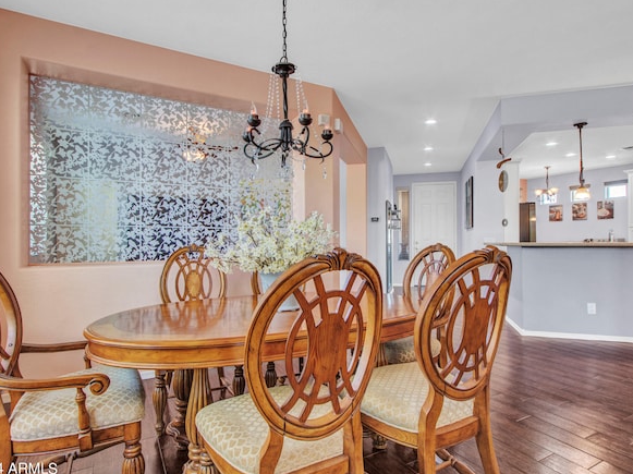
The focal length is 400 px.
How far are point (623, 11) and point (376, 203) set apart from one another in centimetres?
417

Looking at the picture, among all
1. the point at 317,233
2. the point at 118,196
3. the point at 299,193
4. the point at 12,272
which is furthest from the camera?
the point at 299,193

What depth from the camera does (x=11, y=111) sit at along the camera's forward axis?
8.54ft

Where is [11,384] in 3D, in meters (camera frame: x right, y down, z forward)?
(-0.97, 0.47, 1.28)

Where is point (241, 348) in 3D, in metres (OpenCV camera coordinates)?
(-0.26, 0.38, 1.37)

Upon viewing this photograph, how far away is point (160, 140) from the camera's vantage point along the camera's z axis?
3.36 meters

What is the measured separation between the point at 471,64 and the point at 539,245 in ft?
7.03

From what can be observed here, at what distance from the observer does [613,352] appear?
372 cm

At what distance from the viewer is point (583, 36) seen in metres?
2.96

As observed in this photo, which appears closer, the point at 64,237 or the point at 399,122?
the point at 64,237

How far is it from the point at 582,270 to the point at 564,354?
1.10 m

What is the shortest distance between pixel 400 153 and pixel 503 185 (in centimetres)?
194

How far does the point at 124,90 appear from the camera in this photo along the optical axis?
126 inches

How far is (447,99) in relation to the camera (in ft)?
14.1

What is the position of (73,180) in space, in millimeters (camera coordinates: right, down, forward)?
(-1823, -427, 2982)

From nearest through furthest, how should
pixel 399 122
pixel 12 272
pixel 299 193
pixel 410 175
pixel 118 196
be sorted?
pixel 12 272 → pixel 118 196 → pixel 299 193 → pixel 399 122 → pixel 410 175

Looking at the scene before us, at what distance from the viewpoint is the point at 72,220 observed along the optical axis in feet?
9.75

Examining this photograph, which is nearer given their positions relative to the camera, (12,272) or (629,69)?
(12,272)

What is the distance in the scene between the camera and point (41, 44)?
2705 mm

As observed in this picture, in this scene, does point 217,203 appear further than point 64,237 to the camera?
Yes

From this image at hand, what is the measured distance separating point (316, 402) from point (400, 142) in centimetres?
564

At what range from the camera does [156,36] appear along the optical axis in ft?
9.77

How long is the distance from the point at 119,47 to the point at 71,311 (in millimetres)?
1970
